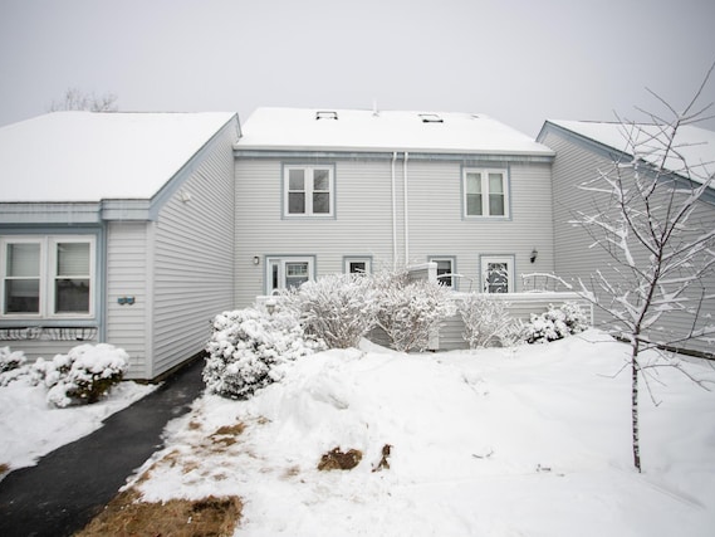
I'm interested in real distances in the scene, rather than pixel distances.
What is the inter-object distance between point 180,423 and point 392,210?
29.7ft

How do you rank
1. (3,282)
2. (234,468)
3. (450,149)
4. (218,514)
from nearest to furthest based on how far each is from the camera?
(218,514), (234,468), (3,282), (450,149)

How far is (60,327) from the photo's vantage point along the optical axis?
6.46 m

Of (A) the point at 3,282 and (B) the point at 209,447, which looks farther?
(A) the point at 3,282

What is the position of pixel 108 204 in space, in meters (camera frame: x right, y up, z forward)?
(-4.48, 1.15, 6.32)

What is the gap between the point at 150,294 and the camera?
257 inches

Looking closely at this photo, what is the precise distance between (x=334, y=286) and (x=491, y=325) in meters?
3.58

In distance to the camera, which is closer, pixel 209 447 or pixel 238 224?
pixel 209 447

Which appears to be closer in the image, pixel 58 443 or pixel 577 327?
pixel 58 443

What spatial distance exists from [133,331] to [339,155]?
320 inches

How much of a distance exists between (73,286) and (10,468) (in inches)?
149

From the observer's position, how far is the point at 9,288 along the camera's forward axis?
6.57m

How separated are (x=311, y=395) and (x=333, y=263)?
24.2 ft

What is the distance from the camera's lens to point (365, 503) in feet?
9.77

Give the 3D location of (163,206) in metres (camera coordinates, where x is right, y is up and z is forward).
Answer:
(-3.83, 1.22, 6.98)

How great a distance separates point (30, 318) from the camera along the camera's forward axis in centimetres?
648

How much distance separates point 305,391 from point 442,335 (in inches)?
170

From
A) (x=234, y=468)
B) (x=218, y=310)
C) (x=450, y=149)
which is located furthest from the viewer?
(x=450, y=149)

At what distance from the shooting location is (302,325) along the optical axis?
6.63 m

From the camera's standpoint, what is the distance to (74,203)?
6.25 metres

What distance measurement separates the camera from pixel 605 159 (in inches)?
419

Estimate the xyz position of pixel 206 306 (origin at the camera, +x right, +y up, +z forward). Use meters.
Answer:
(-3.99, -0.99, 9.34)

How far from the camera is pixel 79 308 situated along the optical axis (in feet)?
21.5
